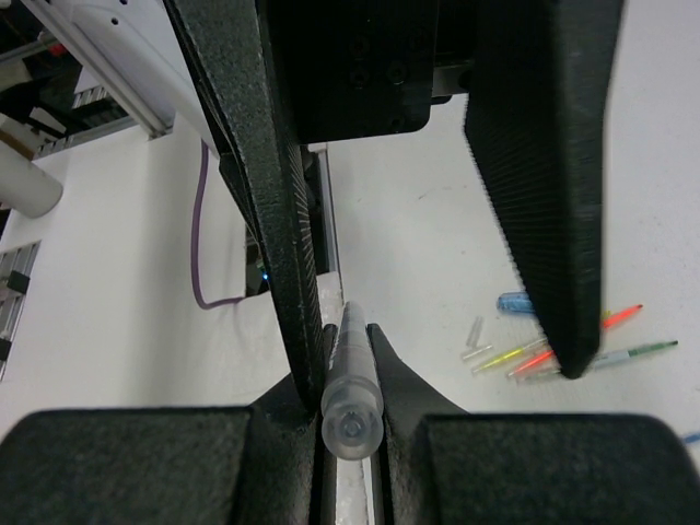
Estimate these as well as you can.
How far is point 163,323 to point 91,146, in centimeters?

I'd say 45.1 centimeters.

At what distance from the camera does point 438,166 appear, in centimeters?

Somewhere near 55.6 centimeters.

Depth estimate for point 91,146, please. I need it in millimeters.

Point 91,146 sits about 793 millimeters away.

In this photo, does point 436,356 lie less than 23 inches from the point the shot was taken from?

yes

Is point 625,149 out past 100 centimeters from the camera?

no

